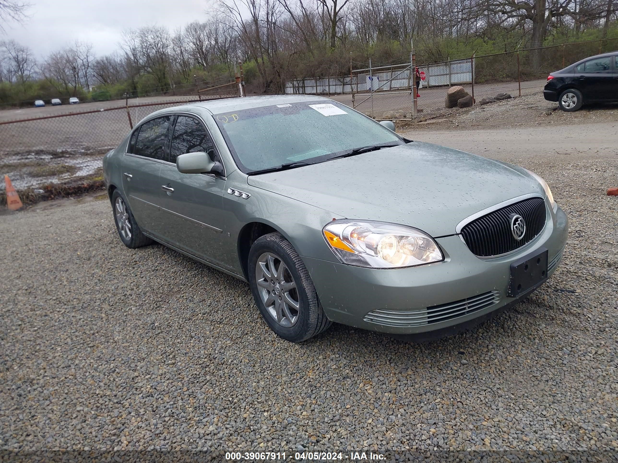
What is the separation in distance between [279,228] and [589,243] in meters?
3.05

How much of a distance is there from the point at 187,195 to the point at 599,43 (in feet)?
105

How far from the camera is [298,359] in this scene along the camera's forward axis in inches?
123

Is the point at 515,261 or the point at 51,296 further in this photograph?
the point at 51,296

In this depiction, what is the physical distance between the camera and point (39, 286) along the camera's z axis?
16.1 ft

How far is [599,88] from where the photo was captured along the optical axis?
1319 centimetres

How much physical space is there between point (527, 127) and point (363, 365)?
12.3 meters

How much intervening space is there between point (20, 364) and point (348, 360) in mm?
2278

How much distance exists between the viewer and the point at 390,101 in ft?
77.0

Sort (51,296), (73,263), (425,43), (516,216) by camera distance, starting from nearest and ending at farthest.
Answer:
1. (516,216)
2. (51,296)
3. (73,263)
4. (425,43)

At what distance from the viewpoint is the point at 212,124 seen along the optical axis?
398 cm

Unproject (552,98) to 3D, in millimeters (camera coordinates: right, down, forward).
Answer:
(7062, -3853, 14258)

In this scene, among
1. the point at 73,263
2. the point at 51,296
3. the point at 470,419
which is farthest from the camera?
the point at 73,263

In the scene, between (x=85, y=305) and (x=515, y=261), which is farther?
(x=85, y=305)

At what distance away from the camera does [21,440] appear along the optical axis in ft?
8.67

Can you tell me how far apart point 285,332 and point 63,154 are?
1576 centimetres

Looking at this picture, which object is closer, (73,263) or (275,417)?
(275,417)

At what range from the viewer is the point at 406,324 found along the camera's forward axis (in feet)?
8.70

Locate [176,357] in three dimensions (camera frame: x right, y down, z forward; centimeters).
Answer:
(-89, 85, 330)

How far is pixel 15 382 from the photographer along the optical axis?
125 inches

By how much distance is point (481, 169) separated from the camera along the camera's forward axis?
3.38 metres

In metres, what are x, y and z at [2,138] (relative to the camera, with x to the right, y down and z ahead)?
(-12.82, -3.90, 20.52)

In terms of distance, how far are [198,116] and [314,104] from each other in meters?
1.06
